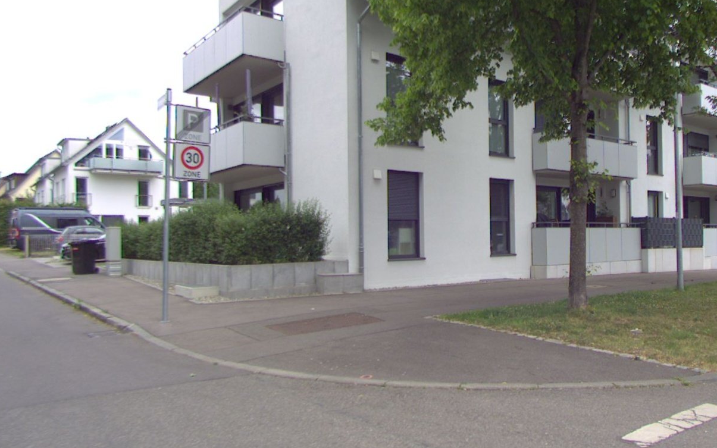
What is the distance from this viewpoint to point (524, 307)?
399 inches

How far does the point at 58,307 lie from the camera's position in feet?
41.4

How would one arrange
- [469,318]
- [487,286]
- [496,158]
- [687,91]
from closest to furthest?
[469,318] < [487,286] < [496,158] < [687,91]

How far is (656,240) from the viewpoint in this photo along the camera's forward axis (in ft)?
65.0

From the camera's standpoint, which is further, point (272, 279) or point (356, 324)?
point (272, 279)

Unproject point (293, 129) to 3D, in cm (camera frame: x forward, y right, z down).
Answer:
(1640, -173, -246)

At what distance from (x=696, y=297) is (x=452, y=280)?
20.0 feet

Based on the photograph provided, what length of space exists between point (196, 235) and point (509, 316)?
7955 mm

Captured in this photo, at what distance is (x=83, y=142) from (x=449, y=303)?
46887 millimetres

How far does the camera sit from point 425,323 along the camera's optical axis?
351 inches

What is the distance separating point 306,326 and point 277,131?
8.63 metres

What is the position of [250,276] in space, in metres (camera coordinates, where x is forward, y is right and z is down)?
(12.71, -2.21, 1.06)

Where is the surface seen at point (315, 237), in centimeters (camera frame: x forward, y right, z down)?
(1370, -96, 30)

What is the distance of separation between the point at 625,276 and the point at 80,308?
14.0m

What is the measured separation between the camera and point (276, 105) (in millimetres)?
19209

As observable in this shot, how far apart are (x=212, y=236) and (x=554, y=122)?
7.61 meters

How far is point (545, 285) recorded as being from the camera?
1451 centimetres

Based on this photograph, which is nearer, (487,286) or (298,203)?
(298,203)

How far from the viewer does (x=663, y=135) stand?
21901 millimetres

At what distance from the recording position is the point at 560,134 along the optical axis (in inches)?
472

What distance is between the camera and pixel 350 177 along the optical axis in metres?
14.1

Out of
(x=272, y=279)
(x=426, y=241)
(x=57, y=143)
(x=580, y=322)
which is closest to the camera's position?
(x=580, y=322)

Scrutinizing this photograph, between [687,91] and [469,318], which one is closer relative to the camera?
[469,318]
